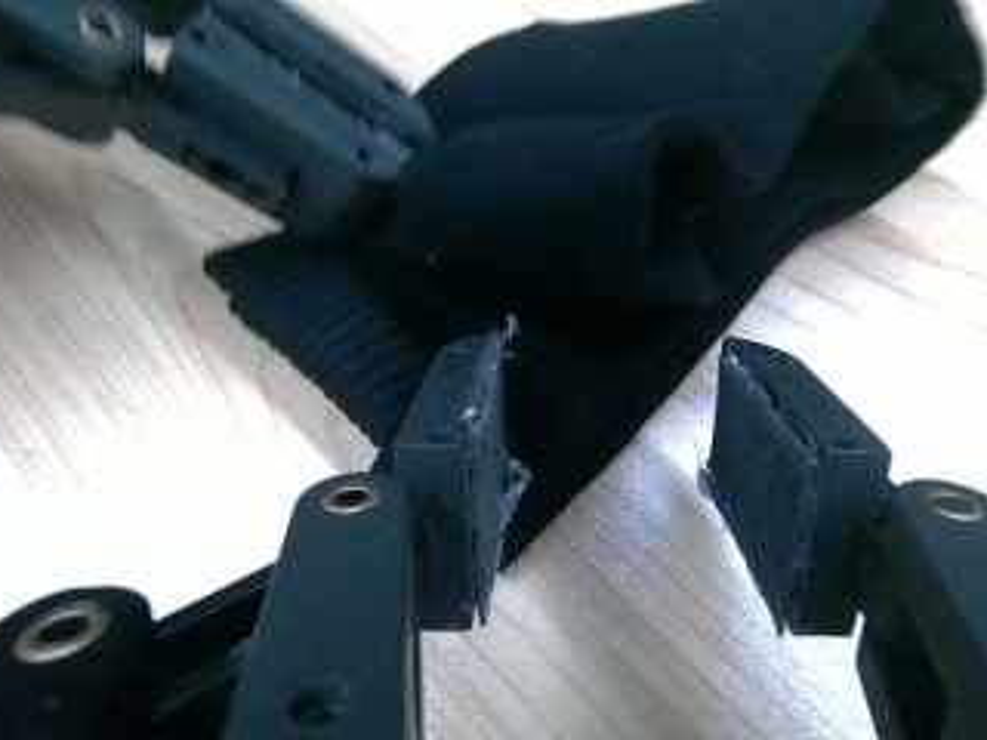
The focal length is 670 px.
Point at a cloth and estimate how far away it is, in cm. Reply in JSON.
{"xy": [664, 137], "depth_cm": 8.4}
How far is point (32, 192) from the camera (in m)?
0.16
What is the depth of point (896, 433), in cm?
12.1
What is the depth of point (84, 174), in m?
0.16
